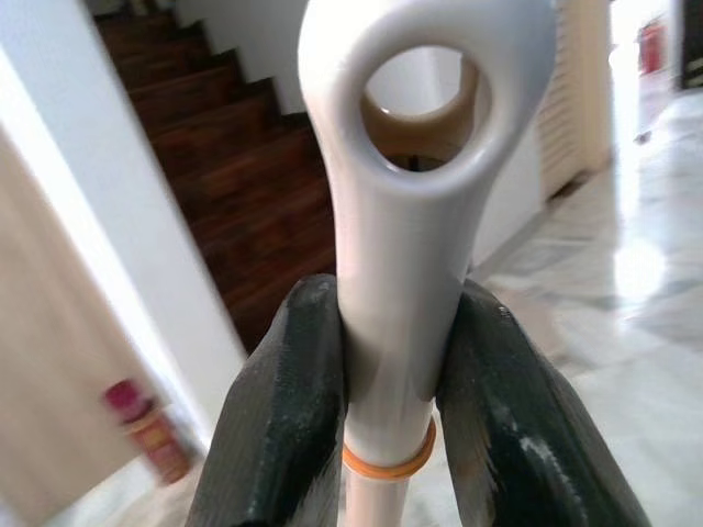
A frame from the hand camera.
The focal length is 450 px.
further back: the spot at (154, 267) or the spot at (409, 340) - the spot at (154, 267)
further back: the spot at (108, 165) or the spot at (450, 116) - the spot at (108, 165)
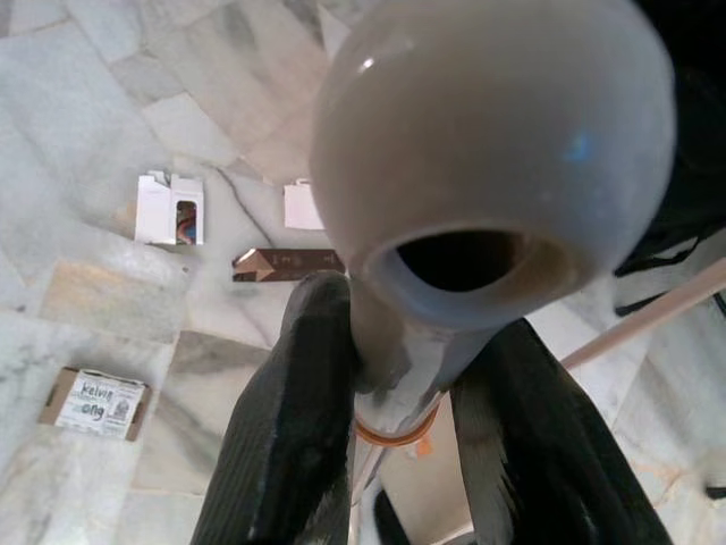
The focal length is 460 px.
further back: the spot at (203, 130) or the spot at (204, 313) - the spot at (203, 130)
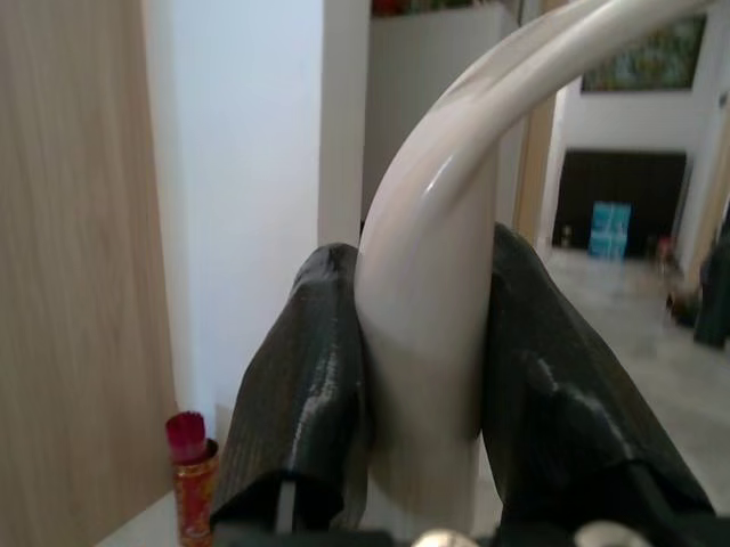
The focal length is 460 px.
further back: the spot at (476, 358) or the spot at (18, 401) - the spot at (18, 401)
